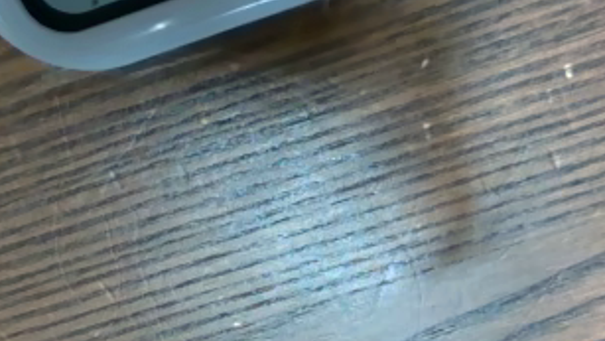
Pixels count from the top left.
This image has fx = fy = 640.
Q: What depth does the camera see the surface at (186, 170) at?
A: Approximately 0.099 metres.
Q: how far is the surface at (14, 56) from the surface at (537, 56) in real life
A: Approximately 0.075 metres.
Q: Quick one: the surface at (385, 304) or the surface at (537, 56), which is farther out from the camera?
A: The surface at (385, 304).
Q: Work out how far the surface at (64, 274) is from the camera's viewpoint.
A: Approximately 0.106 metres.
Q: What depth does the camera see the surface at (186, 272) at?
A: Approximately 0.109 metres.
Q: How far from the camera would you say the surface at (444, 101) is?
A: Approximately 0.099 metres.
Q: Next, the distance between the surface at (385, 304) and the surface at (186, 170).
A: Approximately 0.045 metres.
